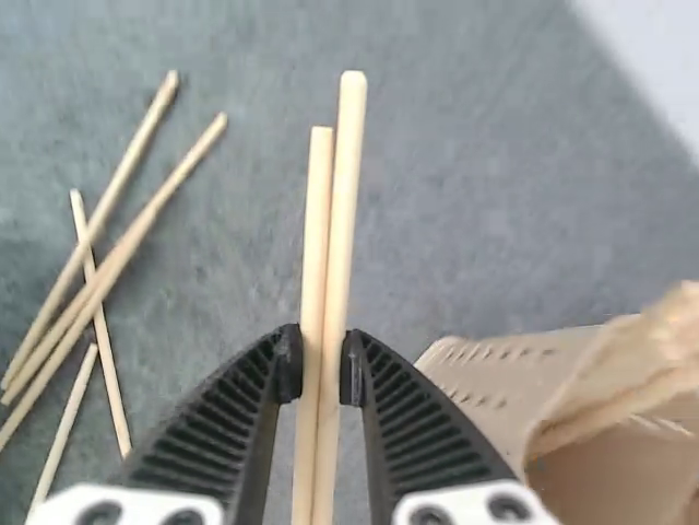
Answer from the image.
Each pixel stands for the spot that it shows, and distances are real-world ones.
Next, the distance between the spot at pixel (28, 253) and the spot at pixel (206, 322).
10.5 cm.

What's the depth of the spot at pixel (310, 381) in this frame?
13.5 cm.

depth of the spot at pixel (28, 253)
27.8 cm.

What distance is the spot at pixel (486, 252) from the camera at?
34.0 cm.

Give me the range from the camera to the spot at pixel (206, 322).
29.2 cm.

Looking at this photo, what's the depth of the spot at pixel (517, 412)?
17.2 cm.

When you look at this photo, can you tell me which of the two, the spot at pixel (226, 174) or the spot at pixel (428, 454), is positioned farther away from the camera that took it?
The spot at pixel (226, 174).

